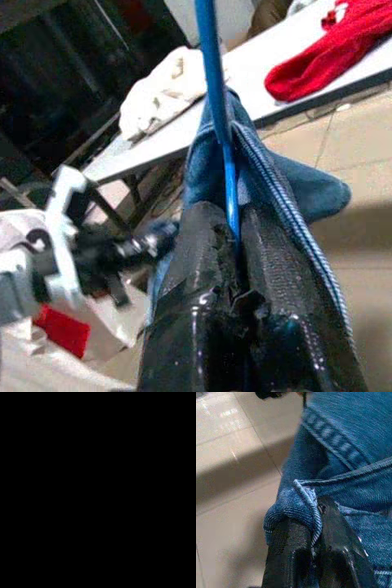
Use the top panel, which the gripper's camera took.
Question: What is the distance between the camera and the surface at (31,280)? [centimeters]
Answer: Maybe 30 cm.

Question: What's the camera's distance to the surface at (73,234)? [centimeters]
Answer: Maybe 29 cm.

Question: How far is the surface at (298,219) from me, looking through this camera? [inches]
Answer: The camera is 3 in from the surface at (298,219).

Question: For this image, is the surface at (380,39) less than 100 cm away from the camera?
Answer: yes

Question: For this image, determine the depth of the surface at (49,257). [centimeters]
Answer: Around 30 cm.

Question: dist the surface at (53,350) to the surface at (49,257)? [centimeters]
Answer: It's about 62 cm.

